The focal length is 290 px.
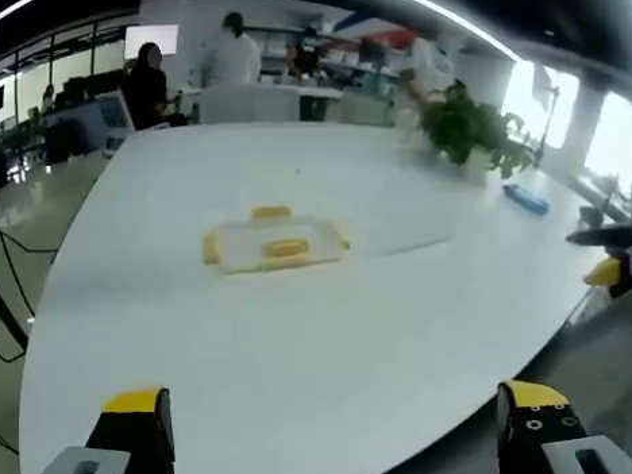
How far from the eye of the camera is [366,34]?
4.603 meters

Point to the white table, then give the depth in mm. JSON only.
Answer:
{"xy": [300, 363], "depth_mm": 254}

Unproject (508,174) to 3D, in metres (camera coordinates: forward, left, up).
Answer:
(0.807, -0.654, 0.226)

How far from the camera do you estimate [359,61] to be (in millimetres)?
4021

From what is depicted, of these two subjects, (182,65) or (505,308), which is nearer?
(505,308)

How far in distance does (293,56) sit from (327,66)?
106.6 cm

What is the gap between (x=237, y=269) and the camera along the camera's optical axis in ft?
1.154

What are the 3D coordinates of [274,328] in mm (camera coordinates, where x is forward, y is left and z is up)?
(286, 44, -95)

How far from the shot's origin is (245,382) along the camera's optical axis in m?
0.229

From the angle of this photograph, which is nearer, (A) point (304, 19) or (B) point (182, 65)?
(B) point (182, 65)

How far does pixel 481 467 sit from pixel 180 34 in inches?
191.60

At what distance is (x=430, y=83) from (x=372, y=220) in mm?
1433

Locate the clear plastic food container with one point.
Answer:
[276, 241]

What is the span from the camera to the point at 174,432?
175 mm

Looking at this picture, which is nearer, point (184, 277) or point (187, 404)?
point (187, 404)

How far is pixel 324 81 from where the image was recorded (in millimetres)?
4412

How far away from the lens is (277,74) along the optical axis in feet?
14.326

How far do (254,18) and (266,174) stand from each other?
4.748 metres

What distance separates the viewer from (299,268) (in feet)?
1.226
